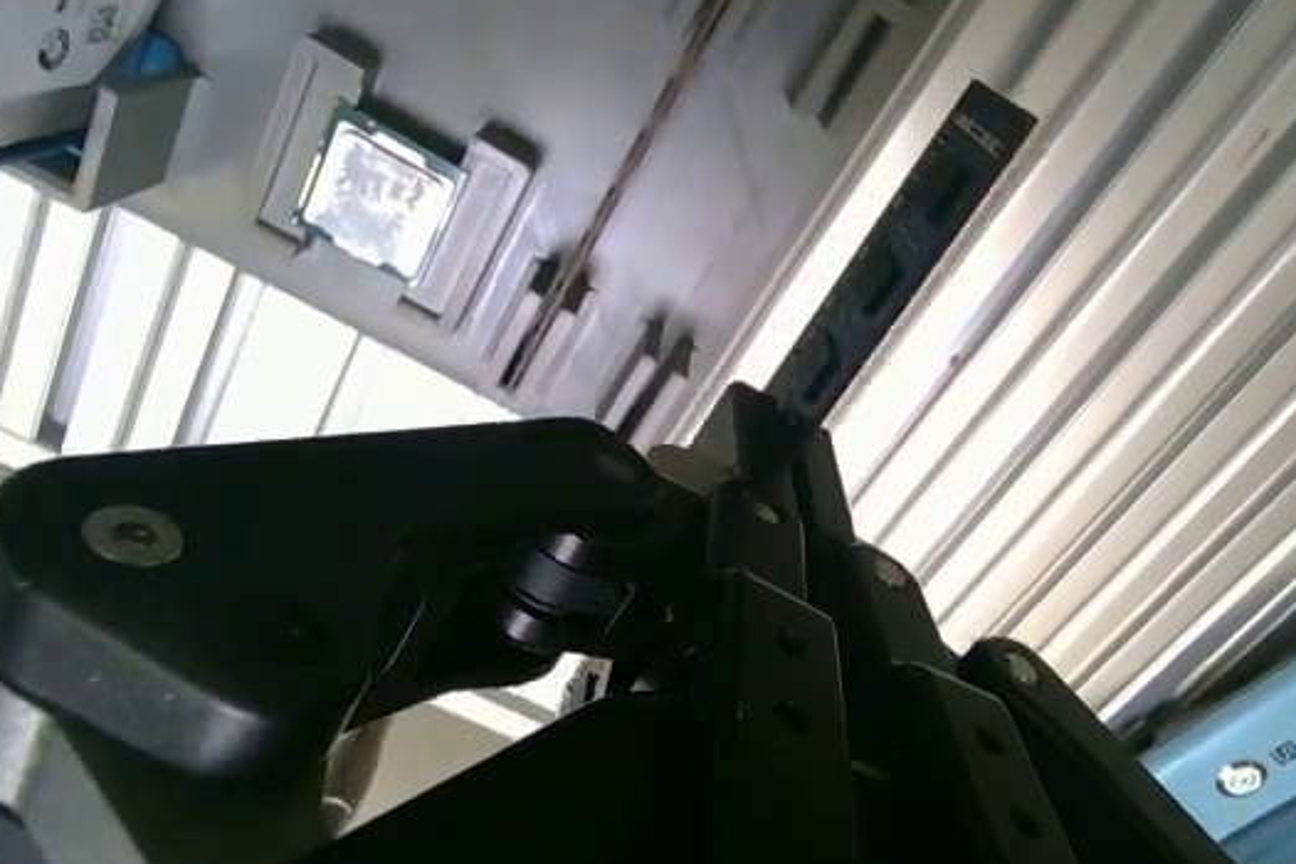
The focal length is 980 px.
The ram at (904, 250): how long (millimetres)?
52 mm.

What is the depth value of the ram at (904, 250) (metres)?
0.13 m.

